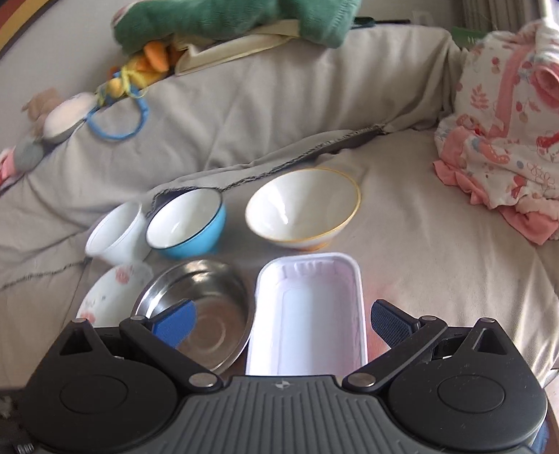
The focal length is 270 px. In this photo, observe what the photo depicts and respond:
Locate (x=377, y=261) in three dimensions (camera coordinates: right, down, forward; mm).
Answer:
(126, 45, 330)

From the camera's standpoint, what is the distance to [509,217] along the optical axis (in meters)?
0.30

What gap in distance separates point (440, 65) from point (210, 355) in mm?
780

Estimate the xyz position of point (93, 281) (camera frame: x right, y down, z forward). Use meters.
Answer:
(-0.402, 0.113, 0.469)

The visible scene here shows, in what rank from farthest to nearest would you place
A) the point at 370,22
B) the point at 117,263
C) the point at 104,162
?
the point at 104,162
the point at 370,22
the point at 117,263

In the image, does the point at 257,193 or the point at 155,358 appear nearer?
the point at 155,358

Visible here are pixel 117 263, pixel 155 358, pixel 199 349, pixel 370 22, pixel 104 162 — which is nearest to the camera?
pixel 155 358

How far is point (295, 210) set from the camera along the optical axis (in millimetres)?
409

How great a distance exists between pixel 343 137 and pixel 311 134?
0.09 metres

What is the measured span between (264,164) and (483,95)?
0.53 m

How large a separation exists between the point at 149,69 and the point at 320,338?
0.64 metres

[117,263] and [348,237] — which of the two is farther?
[117,263]

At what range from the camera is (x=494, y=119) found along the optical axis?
371 mm

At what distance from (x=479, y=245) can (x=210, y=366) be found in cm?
39.1

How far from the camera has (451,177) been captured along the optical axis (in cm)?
39.8

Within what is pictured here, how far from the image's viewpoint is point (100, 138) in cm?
54.2

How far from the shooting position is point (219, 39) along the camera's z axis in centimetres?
45.8

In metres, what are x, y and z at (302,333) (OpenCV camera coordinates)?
(0.026, 0.121, 0.289)

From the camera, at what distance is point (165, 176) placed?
24.54 inches

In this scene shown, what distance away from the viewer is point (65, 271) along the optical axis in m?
0.55

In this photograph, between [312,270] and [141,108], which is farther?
[141,108]

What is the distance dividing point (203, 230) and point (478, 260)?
379 mm

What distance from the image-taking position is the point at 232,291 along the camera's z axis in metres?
0.33
